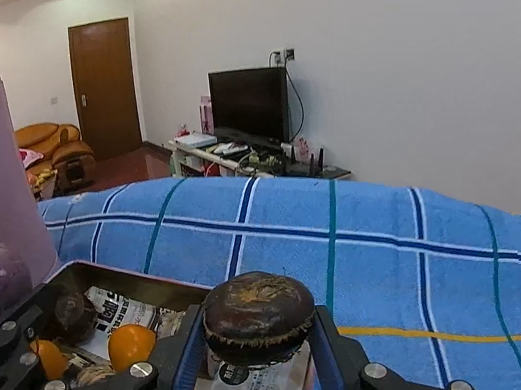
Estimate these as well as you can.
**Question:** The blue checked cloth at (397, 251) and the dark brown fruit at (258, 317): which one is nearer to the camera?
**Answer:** dark brown fruit

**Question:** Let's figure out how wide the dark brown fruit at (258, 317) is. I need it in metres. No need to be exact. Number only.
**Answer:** 0.04

